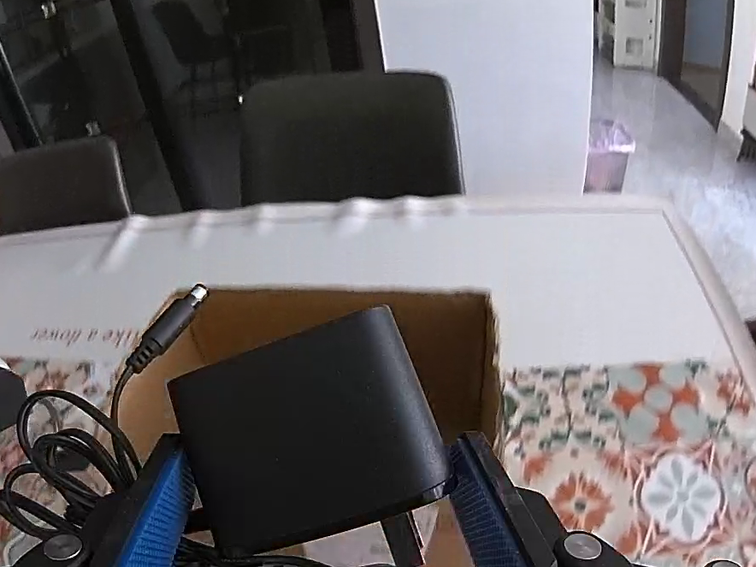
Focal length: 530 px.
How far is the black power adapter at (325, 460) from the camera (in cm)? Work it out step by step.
Physical span ~ 5.0 cm
Edges: (203, 504), (434, 422)
Span in the image = sqrt((434 - 203)**2 + (504 - 422)**2) = 245 px
Distance = focal length * physical span / span in the image = 530 * 5.0 / 245 = 10.8 cm
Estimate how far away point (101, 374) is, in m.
0.56
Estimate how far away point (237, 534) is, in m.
0.10
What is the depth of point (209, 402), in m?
0.11
